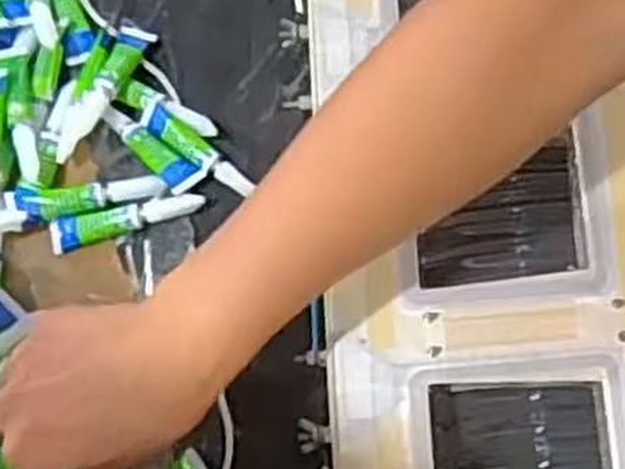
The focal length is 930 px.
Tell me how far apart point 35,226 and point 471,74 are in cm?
28.3

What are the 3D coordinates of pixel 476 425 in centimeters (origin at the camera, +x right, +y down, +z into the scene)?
(8.1, 9.4, 44.6)

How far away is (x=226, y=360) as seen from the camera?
1.306 ft

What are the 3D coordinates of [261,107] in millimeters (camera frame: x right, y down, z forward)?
(-26, -71, 540)

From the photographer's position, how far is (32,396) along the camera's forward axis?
41.9cm

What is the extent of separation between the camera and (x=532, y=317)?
452 mm

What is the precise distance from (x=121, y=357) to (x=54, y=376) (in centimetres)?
3.3

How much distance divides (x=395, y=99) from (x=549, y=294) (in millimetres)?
159

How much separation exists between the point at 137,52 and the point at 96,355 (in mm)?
207

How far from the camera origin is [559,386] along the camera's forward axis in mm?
443

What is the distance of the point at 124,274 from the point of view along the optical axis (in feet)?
1.715

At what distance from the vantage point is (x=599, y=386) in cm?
44.0

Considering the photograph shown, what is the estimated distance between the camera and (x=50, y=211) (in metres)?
0.522

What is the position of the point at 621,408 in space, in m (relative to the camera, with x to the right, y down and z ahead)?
(0.152, 0.086, 0.436)

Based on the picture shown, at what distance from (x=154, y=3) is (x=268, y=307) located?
9.80 inches

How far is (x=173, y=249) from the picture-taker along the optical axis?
1.718ft

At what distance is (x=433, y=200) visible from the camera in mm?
369
